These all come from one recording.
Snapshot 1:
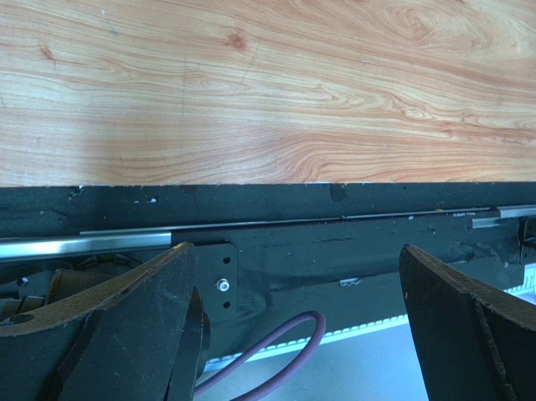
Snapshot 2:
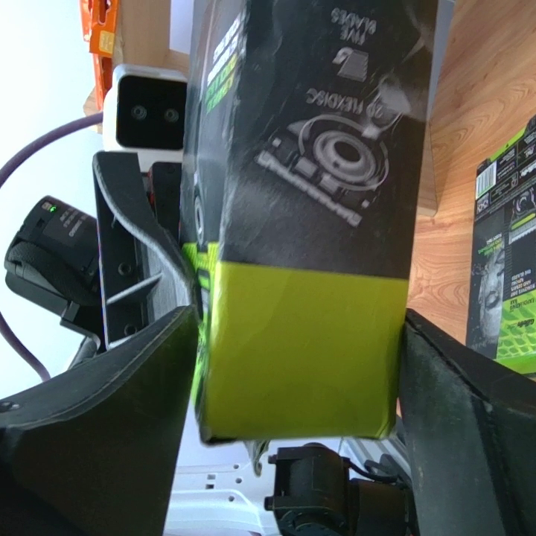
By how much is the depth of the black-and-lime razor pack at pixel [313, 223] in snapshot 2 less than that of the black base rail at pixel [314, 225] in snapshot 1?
0.232 m
